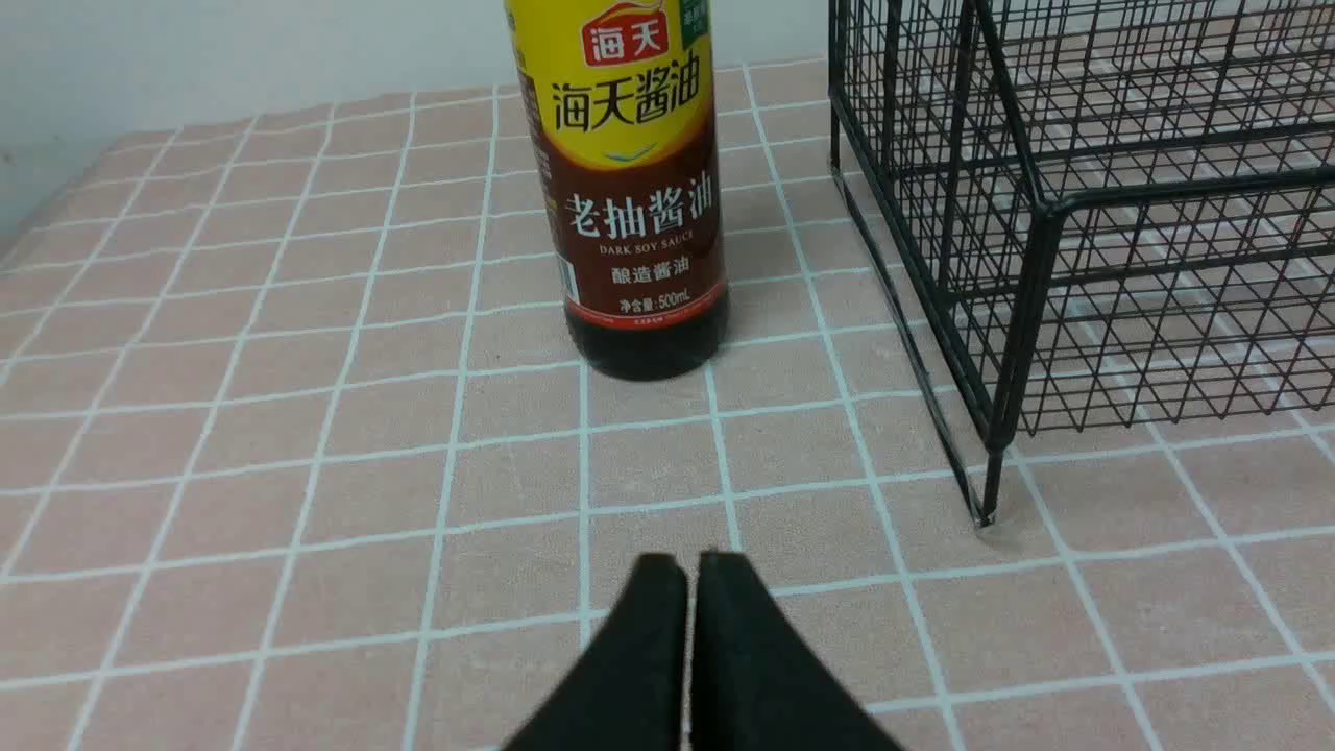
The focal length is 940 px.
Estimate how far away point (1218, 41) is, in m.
0.575
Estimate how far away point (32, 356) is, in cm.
42.8
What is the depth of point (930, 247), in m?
0.376
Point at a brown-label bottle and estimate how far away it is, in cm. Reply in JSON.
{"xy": [613, 58], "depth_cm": 28.2}
